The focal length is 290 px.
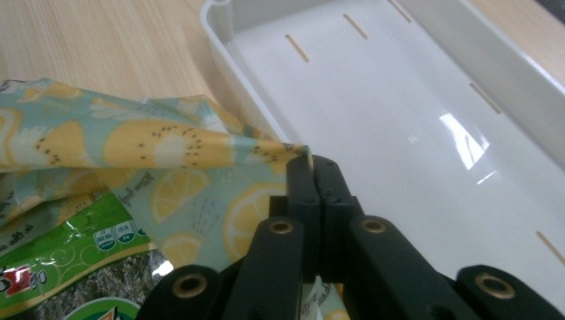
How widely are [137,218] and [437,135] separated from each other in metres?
0.217

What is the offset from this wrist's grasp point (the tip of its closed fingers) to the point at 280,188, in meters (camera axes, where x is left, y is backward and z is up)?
(0.009, -0.015, -0.004)

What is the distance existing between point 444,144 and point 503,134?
0.055 m

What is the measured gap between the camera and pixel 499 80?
236 mm

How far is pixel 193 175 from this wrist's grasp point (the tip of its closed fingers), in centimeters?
6.5

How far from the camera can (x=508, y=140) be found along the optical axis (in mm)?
231

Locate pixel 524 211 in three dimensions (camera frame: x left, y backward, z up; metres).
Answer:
(-0.176, -0.208, -0.036)

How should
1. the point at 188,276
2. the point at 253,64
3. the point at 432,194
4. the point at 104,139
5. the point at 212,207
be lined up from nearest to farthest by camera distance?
the point at 188,276
the point at 104,139
the point at 212,207
the point at 432,194
the point at 253,64

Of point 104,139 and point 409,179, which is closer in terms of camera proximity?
point 104,139

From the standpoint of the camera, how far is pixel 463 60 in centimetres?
25.3

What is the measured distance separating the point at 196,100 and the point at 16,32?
6.93 inches

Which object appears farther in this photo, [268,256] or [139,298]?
[139,298]

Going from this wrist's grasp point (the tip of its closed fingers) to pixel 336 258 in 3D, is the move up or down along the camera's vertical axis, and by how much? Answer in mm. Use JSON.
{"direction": "down", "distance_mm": 18}

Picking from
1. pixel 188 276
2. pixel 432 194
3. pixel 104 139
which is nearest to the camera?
pixel 188 276

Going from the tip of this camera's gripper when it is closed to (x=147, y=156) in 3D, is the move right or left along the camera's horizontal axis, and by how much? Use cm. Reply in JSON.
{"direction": "left", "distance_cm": 5.9}

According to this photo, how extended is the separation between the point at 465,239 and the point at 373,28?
19.2 centimetres

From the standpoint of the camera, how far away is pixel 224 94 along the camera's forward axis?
0.222 metres

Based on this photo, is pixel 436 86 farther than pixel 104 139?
Yes

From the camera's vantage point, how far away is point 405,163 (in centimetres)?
21.3

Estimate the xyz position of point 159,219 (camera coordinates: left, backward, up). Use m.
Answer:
(0.061, -0.145, -0.029)

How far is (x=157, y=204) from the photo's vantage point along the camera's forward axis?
148mm

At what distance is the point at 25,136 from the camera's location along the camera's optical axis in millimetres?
107

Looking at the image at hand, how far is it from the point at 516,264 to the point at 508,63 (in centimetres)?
15.2

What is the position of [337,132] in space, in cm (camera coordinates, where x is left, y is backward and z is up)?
(-4.2, -21.7, 2.1)

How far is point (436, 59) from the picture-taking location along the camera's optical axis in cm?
25.8

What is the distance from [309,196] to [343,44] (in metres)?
0.209

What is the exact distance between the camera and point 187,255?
0.132 metres
